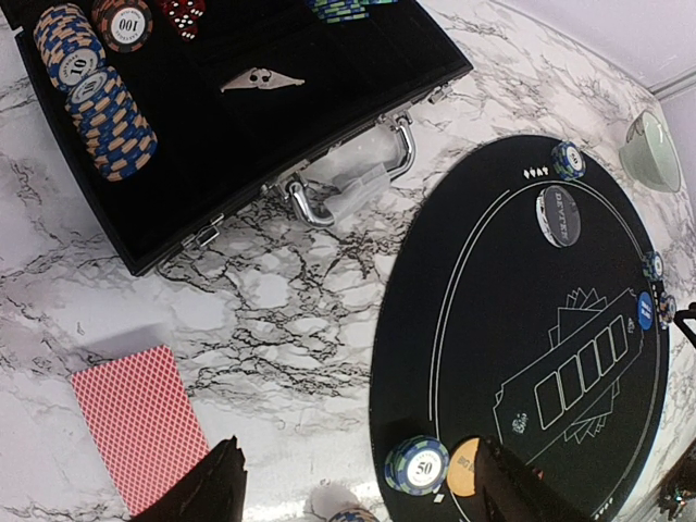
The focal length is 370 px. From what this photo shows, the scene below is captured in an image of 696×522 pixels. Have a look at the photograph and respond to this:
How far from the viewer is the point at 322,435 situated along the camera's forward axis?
21.7 centimetres

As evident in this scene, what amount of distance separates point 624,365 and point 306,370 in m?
0.373

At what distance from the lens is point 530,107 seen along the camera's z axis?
34.1cm

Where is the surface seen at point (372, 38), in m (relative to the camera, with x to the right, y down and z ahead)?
(0.013, -0.174, 0.241)

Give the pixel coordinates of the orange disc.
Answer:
(467,481)

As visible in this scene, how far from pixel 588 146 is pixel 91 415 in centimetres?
54.0

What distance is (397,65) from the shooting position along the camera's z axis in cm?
24.4

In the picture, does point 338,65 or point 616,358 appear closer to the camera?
point 338,65

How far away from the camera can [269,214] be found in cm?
22.5

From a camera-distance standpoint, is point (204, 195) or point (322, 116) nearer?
point (204, 195)

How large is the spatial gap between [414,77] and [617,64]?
55.4 centimetres

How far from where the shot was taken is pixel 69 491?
0.151m

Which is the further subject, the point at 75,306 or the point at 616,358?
the point at 616,358

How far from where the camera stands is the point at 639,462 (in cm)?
34.5

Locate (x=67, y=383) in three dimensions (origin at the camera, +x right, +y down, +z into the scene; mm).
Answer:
(-170, 68, 165)

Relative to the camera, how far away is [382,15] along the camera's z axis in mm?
247

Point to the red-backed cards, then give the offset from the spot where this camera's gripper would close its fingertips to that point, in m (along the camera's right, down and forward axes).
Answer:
(139, 427), offset (-0.118, 0.033, 0.070)

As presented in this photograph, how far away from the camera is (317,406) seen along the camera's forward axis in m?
0.218

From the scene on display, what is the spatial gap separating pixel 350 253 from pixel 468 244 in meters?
0.097
